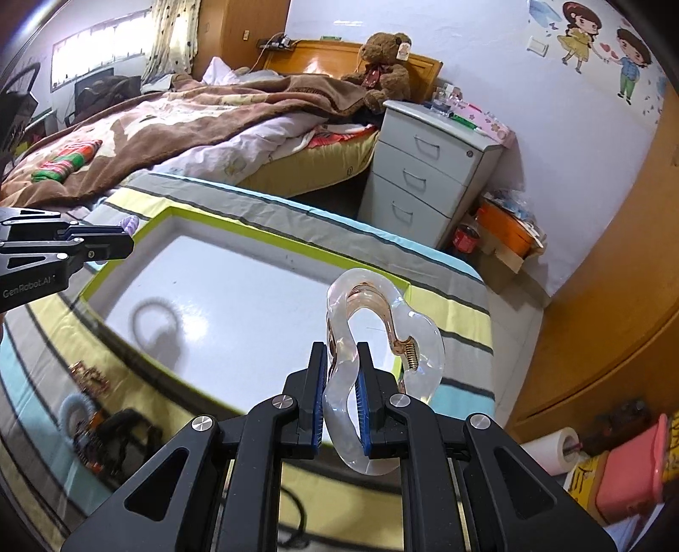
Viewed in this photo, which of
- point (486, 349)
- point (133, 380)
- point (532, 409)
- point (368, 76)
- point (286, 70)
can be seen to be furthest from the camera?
point (286, 70)

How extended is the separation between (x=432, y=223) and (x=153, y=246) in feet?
2.935

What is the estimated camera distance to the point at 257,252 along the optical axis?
0.254 m

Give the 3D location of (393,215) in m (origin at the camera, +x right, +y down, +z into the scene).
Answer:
(0.225, -0.281, 1.019)

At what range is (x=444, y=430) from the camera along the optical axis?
0.065m

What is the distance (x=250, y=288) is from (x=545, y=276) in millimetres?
1382

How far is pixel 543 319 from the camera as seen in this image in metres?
0.993

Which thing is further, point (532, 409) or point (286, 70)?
point (286, 70)

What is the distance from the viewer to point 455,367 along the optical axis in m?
0.217

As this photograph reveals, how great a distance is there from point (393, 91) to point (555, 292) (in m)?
1.234

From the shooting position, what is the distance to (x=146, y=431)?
0.432 feet

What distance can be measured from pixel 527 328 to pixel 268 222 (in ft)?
3.911

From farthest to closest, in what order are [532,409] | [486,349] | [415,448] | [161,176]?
[532,409] → [161,176] → [486,349] → [415,448]

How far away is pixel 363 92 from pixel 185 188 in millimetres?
950

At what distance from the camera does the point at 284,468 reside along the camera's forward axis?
0.468 ft

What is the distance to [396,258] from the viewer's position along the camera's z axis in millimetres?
298

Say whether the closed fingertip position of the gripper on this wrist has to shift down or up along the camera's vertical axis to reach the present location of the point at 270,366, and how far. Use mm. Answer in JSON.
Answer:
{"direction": "down", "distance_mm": 26}

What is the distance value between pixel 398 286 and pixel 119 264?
27.8 cm

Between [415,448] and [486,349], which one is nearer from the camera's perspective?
[415,448]

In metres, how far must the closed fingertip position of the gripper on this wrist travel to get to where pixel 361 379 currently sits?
0.039

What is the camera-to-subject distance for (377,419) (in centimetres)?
6.8

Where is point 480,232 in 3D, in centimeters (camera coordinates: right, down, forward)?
(58.5, -21.6, 94.3)

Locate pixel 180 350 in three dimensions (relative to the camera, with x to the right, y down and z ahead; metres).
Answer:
(-0.126, 0.053, 0.179)

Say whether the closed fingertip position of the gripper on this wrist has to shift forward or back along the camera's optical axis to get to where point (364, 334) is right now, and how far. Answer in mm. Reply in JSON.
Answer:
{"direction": "forward", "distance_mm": 95}

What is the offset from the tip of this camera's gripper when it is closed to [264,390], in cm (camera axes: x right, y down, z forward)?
(-5.5, 4.1, 4.7)

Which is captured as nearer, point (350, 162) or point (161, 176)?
point (161, 176)

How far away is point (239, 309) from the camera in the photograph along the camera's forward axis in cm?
21.5
